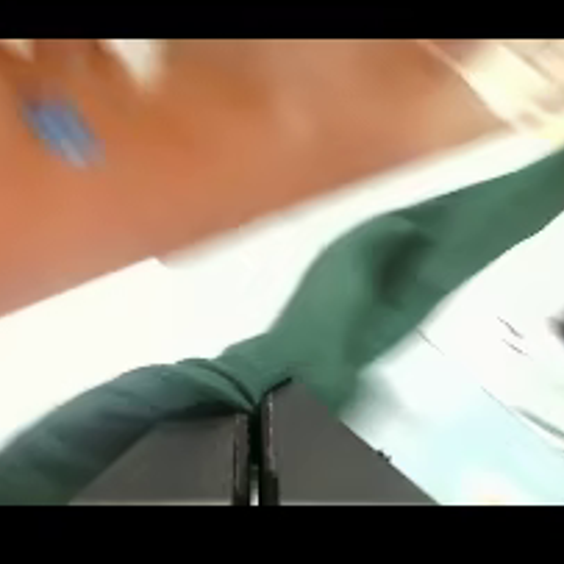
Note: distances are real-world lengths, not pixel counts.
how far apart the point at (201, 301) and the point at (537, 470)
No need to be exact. approx. 21 inches
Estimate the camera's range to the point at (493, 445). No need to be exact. approx. 37 inches
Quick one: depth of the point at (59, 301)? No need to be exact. approx. 34 inches
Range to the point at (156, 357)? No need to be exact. approx. 33 inches
